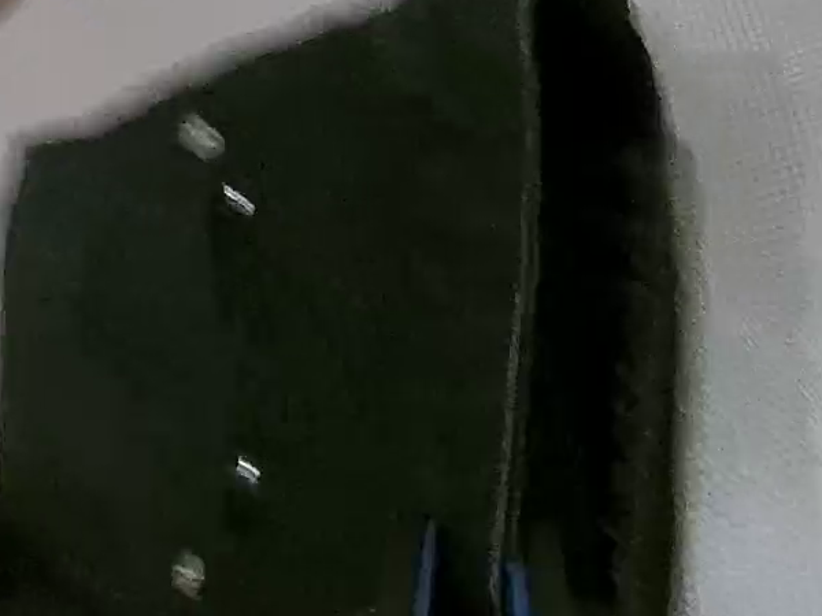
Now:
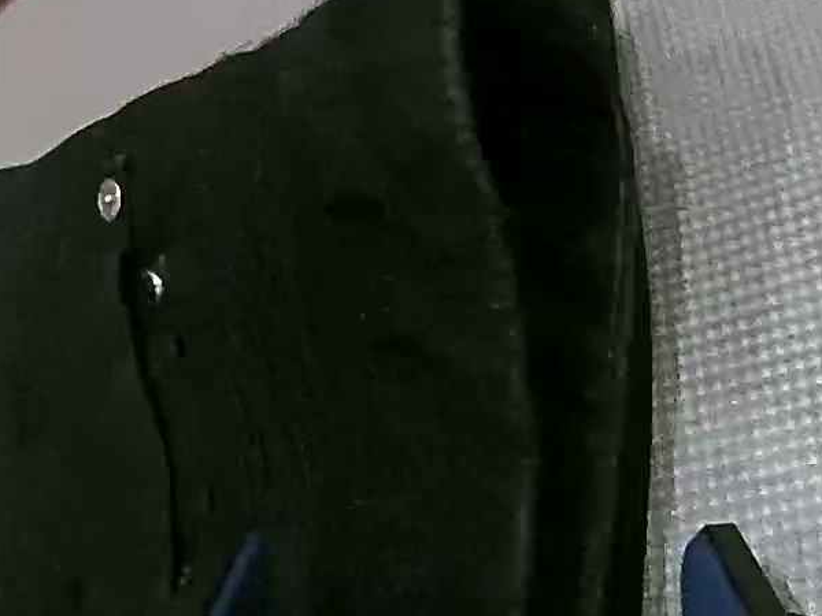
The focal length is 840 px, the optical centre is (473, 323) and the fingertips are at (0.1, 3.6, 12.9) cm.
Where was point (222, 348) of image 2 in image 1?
[300, 300]
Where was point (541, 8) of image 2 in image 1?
out of view
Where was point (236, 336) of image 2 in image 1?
[314, 288]
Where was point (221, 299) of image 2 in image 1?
[301, 250]
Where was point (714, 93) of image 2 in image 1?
[733, 96]
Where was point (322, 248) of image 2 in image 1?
[398, 208]
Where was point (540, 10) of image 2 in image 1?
out of view
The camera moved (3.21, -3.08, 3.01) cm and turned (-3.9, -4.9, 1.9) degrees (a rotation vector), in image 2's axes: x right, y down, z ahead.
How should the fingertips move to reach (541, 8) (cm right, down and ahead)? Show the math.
In image 1: out of view, so can't triangulate
Estimated depth ~ 14.5 cm
Right of the camera ~ 1.2 cm
Down from the camera ~ -5.7 cm
Offset = (right, down, depth) - fingertips = (1.2, -5.7, 14.5) - (0.1, 3.6, 12.9) = (1.1, -9.3, 1.6) cm
Between the fingers? no
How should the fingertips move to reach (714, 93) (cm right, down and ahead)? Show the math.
In image 1: (733, 96)
Lens distortion: too large to triangulate
Estimated depth ~ 16.6 cm
Right of the camera ~ 5.0 cm
Down from the camera ~ -4.8 cm
Offset = (right, down, depth) - fingertips = (5.0, -4.8, 16.6) - (0.1, 3.6, 12.9) = (4.9, -8.4, 3.7) cm
Between the fingers? no
